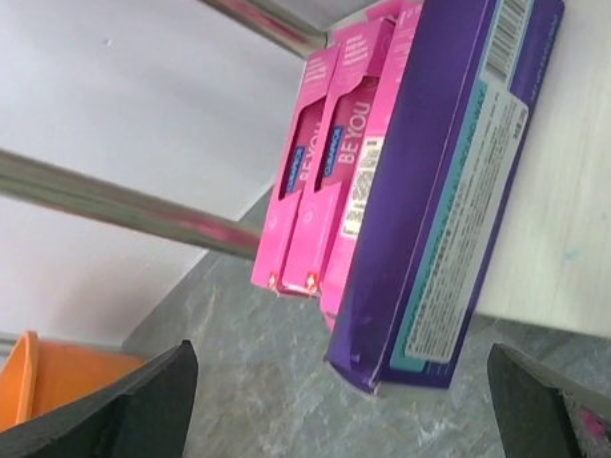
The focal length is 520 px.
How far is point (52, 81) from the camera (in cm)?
42.4
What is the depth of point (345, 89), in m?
0.304
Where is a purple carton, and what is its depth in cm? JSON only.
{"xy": [491, 17], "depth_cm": 21.0}
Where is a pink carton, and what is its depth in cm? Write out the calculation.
Position in the image: (300, 161)
Opposite edges: (272, 288), (316, 52)
Apparent span = sqrt((316 - 272)^2 + (288 - 52)^2) = 240 px
Real span ≈ 15.7 cm
Distance from the camera = focal length * real span / apparent span = 520 * 15.7 / 240 = 34.0 cm
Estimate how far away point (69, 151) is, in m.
0.491
